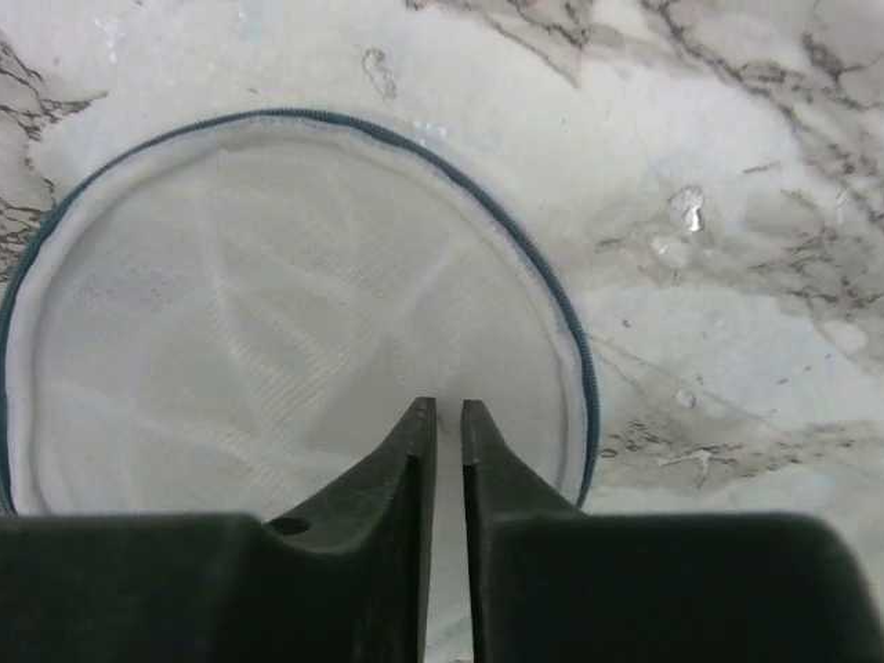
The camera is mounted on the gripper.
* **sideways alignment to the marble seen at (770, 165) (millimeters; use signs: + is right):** +83
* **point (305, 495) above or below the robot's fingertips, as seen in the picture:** below
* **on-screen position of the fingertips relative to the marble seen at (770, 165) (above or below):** below
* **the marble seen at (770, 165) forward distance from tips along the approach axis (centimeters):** 4.9
